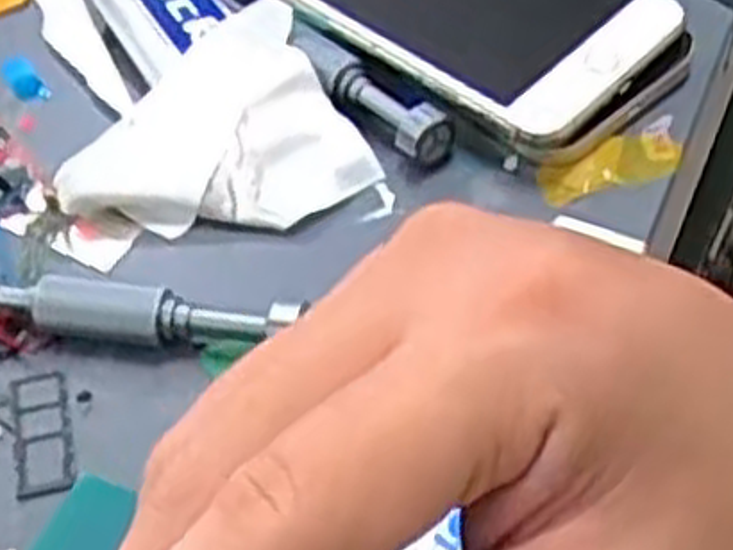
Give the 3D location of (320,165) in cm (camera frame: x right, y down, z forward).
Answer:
(-1.3, -3.2, 37.3)

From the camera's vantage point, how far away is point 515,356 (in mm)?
175

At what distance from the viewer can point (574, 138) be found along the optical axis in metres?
0.370

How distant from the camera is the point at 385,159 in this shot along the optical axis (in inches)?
14.85

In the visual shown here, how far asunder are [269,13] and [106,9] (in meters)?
0.056

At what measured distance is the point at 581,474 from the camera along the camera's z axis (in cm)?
17.8

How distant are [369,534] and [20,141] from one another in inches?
10.18

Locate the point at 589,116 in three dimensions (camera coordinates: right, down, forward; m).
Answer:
(0.066, -0.047, 0.369)

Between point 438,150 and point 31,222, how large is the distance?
122 mm

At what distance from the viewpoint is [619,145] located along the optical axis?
0.378 metres

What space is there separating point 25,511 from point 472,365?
0.572ft

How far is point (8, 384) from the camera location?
0.336 meters

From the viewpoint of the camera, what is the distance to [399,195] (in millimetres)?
373

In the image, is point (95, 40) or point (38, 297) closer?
point (38, 297)

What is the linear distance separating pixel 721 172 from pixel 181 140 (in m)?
0.676

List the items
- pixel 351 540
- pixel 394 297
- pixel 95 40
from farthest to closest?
pixel 95 40 → pixel 394 297 → pixel 351 540

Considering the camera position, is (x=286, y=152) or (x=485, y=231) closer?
(x=485, y=231)

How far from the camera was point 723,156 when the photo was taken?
95.6cm

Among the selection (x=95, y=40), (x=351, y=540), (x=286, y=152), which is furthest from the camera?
(x=95, y=40)

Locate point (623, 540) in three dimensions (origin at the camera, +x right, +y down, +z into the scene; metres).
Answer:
(0.038, 0.039, 0.181)

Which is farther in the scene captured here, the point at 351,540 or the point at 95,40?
the point at 95,40

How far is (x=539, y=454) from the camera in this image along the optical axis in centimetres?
17.8

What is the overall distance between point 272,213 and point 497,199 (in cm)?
6.7
